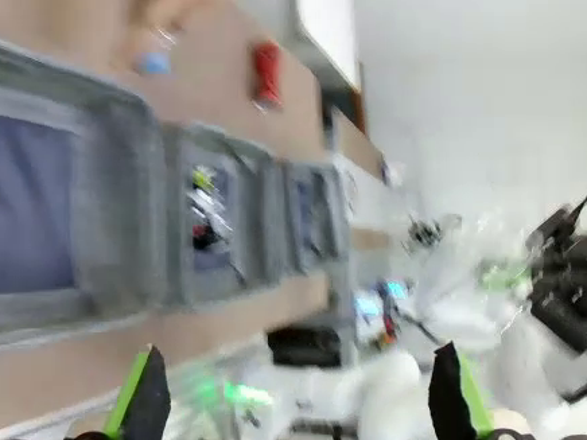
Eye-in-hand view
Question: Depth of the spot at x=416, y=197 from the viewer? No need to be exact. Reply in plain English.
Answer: Roughly 3.8 m from the viewpoint.

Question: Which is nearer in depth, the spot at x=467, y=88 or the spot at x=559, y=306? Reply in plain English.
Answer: It looks like the spot at x=559, y=306 is nearer.

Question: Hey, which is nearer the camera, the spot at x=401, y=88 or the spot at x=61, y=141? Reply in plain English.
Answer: The spot at x=61, y=141, it seems.

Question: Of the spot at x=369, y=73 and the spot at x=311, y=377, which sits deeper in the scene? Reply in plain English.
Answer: The spot at x=369, y=73 is the farther one.

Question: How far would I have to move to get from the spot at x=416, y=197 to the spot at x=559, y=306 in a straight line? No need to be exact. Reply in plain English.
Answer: Roughly 3.6 m in a straight line.

